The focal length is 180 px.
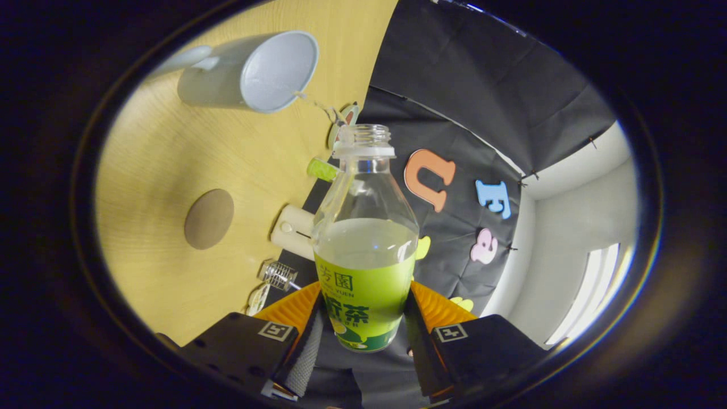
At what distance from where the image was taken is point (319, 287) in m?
0.125

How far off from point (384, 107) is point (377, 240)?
41.79 inches

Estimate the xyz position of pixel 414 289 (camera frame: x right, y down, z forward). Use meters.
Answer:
(0.034, 0.069, 0.120)

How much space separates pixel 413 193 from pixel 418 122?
48.6 centimetres

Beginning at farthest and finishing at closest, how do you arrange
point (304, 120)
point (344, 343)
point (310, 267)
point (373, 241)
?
point (310, 267)
point (304, 120)
point (344, 343)
point (373, 241)

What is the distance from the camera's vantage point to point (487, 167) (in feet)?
3.313

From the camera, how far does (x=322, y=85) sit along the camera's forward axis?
1.086ft

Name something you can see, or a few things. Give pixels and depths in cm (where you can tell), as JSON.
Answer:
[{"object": "little metal coil", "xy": [278, 274], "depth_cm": 50.0}, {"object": "round brown coaster", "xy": [209, 219]}, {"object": "white block", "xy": [292, 229], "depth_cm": 45.2}]

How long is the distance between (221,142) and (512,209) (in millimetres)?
1511

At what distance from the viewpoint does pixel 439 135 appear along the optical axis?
0.944 metres

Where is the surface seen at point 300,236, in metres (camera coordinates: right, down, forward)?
(-0.177, 0.085, 0.450)

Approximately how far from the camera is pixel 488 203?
0.975 metres

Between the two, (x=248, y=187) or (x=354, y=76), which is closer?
(x=248, y=187)

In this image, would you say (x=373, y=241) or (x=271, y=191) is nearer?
(x=373, y=241)

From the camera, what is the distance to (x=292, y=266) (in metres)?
0.691

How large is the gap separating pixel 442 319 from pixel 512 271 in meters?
1.464

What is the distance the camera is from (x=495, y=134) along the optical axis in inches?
35.77

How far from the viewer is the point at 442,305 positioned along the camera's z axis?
94mm
